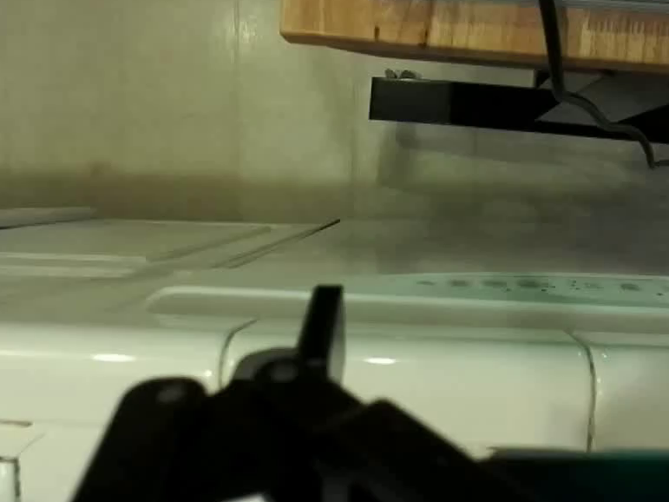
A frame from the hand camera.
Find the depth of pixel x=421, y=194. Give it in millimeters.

1202 millimeters or so.

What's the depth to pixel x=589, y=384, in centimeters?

Depth: 25.4 centimeters.

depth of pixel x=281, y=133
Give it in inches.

That's 48.7 inches.

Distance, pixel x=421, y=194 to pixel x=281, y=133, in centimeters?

They're about 29.4 centimeters apart.

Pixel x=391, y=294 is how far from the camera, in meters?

0.345 meters or so.

